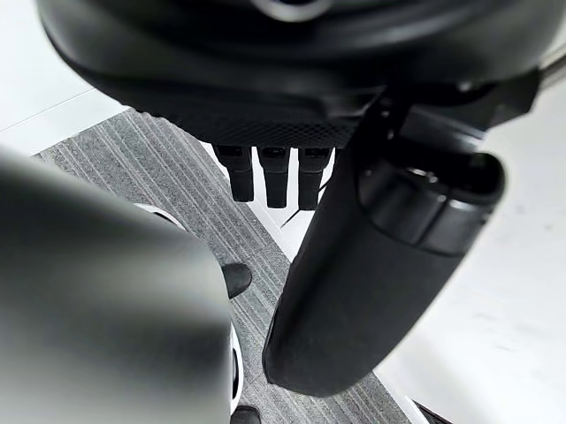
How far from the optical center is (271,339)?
0.067 m

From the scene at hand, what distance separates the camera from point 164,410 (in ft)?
0.304

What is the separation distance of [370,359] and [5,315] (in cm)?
9.1

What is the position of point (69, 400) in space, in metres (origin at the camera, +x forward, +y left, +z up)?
(0.066, 0.058, -0.045)

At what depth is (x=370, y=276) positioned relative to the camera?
48 millimetres

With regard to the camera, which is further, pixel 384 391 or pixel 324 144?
pixel 384 391

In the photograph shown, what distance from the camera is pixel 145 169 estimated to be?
1.911 feet

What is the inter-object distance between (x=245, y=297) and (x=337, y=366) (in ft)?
1.786

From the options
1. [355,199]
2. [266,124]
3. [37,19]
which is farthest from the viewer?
[37,19]

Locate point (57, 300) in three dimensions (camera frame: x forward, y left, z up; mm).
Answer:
(79, 72, -23)

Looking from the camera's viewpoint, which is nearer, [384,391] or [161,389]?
[161,389]

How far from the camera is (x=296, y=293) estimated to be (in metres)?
0.056

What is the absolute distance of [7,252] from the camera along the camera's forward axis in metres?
0.118

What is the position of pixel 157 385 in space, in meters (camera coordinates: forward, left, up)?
(0.101, 0.054, -0.062)

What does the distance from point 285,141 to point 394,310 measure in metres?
0.053

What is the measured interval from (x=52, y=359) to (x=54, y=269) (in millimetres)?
50

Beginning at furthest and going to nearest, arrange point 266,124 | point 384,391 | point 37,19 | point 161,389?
point 384,391, point 37,19, point 161,389, point 266,124

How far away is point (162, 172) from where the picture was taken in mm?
589

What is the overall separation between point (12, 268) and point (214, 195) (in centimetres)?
53.0

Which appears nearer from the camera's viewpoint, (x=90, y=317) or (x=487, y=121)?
(x=487, y=121)

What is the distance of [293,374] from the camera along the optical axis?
6.8 centimetres

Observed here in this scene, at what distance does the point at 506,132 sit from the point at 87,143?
71.8 centimetres

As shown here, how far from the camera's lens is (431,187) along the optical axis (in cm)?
3.9
